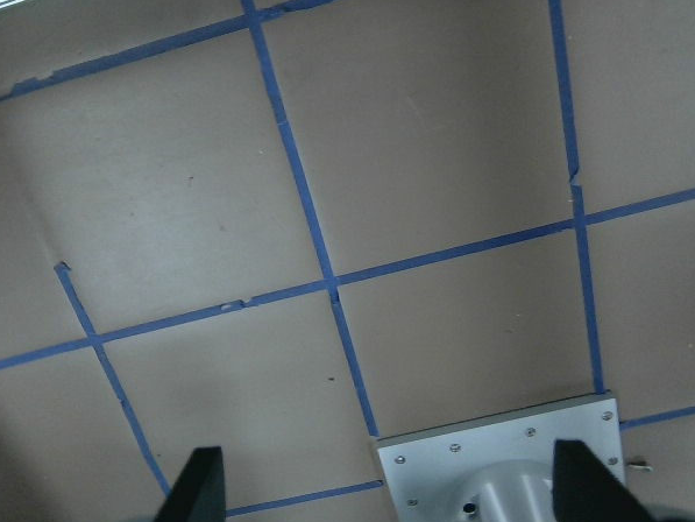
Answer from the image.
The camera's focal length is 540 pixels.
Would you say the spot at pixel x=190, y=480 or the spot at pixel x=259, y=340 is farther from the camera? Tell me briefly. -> The spot at pixel x=259, y=340 is deeper.
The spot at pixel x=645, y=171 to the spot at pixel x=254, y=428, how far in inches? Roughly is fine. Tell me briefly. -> About 18 in, straight-line.
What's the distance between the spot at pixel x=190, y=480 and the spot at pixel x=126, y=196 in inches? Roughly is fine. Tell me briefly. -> approx 16 in
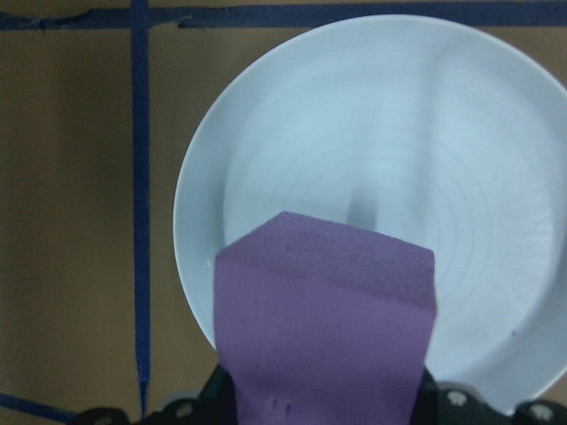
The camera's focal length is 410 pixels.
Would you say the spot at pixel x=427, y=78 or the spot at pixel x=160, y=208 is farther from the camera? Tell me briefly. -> The spot at pixel x=160, y=208 is deeper.
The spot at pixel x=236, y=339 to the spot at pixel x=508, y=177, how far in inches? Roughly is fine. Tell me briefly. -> About 5 in, straight-line.
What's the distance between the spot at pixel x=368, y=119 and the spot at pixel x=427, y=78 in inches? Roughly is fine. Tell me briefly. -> approx 1 in
